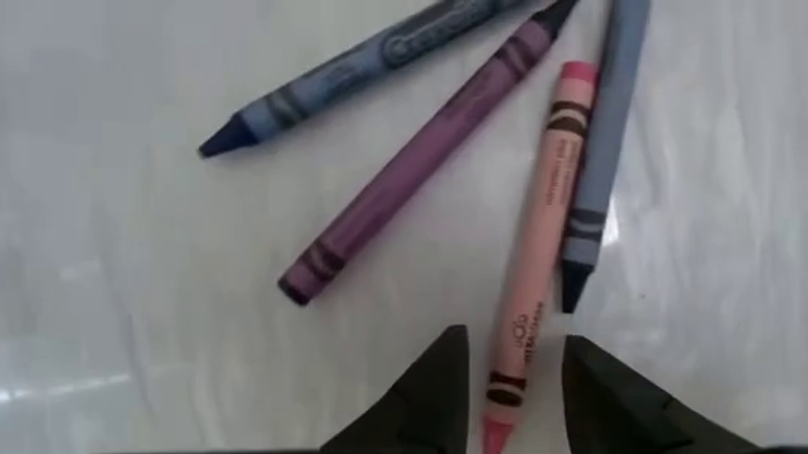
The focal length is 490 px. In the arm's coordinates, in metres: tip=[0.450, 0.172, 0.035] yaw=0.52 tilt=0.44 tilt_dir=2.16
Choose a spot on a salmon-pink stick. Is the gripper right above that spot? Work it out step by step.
Salmon-pink stick: pixel (566, 130)
Where the gripper would land: (516, 356)
Gap right in the image ≈ 0.010 m
Gap up in the image ≈ 0.048 m
Image right, in the arm's axes = (cos(yaw), sin(yaw)) = (cos(0.52), sin(0.52)) = (0.868, 0.497)
Image up, in the arm's axes = (-sin(yaw), cos(yaw)) = (-0.497, 0.868)
Move = gap right · image right + gap up · image up = 0.010 · (0.868, 0.497) + 0.048 · (-0.497, 0.868) = (-0.015, 0.047) m
Target = tip + move = (0.450, 0.172) + (-0.015, 0.047) = (0.435, 0.219) m
Length of the move = √((-0.015)² + 0.047²) = 0.049 m
Lined up (within 0.02 m)? 0.049 ≥ 0.02, so no
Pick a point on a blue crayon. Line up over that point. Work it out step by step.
Blue crayon: pixel (428, 29)
Where the gripper would land: (516, 356)
Gap right in the image ≈ -0.019 m
Gap up in the image ≈ 0.070 m
Image right, in the arm's axes = (cos(yaw), sin(yaw)) = (cos(0.52), sin(0.52)) = (0.868, 0.497)
Image up, in the arm's axes = (-sin(yaw), cos(yaw)) = (-0.497, 0.868)
Move = gap right · image right + gap up · image up = -0.019 · (0.868, 0.497) + 0.070 · (-0.497, 0.868) = (-0.051, 0.051) m
Target = tip + move = (0.450, 0.172) + (-0.051, 0.051) = (0.399, 0.223) m
Length of the move = √((-0.051)² + 0.051²) = 0.072 m
Lined up before moving (within 0.02 m)? 0.072 ≥ 0.02, so no
